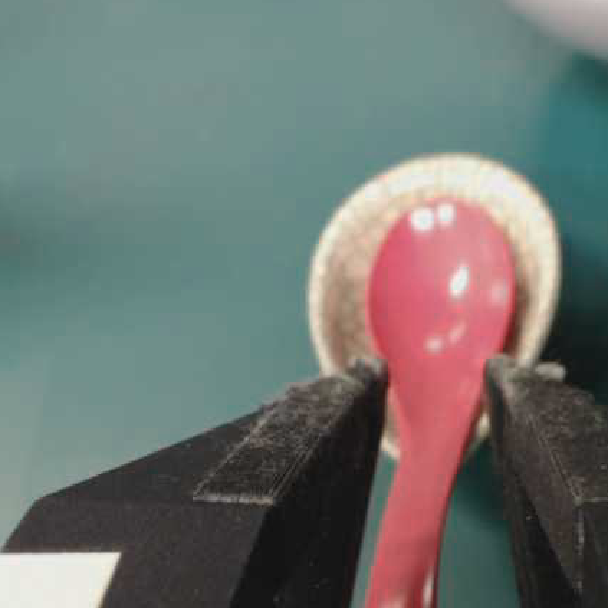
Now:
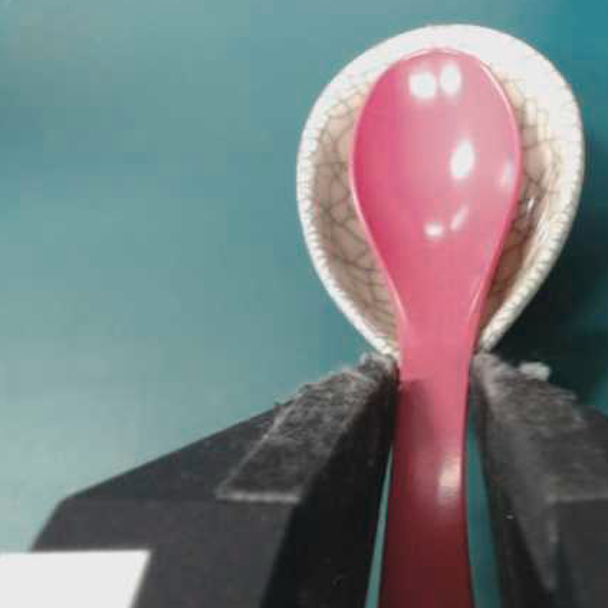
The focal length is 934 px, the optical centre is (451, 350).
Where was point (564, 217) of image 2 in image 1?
[545, 313]
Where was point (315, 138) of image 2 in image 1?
[325, 263]
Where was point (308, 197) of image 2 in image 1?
[318, 313]
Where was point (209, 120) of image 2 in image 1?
[236, 251]
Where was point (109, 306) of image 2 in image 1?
[151, 422]
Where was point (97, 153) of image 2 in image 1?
[139, 286]
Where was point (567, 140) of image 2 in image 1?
[545, 250]
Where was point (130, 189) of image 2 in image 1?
[168, 316]
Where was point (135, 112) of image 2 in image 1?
[173, 249]
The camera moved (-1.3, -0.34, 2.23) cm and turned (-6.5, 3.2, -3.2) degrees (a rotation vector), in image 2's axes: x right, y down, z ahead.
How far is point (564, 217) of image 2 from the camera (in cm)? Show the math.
Match in image 1: (545, 313)
Lens distortion: small
Corrected for the turn = (545, 313) rotated by (6.5, -3.2, 3.2) degrees = (498, 210)
Parallax in x = 498 - 564 = -66 px
Pixels from centre = 498 - 451 = 47 px
Depth = (focal length × move right - pixels from centre × move ahead) / parallax = (934 × (-1.3) - 47 × 2.23) / (-66) = (-1214.2 - 104.81) / (-66) = -1319.01 / (-66) = 20.0 cm
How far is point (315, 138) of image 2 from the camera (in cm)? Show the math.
Match in image 1: (325, 263)
Lens distortion: small
Corrected for the turn = (325, 263) rotated by (6.5, -3.2, 3.2) degrees = (277, 145)
Parallax in x = 277 - 315 = -38 px
Pixels from centre = 277 - 451 = -174 px
Depth = (focal length × move right - pixels from centre × move ahead) / parallax = (934 × (-1.3) - (-174) × 2.23) / (-38) = (-1214.2 - (-388.02)) / (-38) = -826.18 / (-38) = 21.7 cm
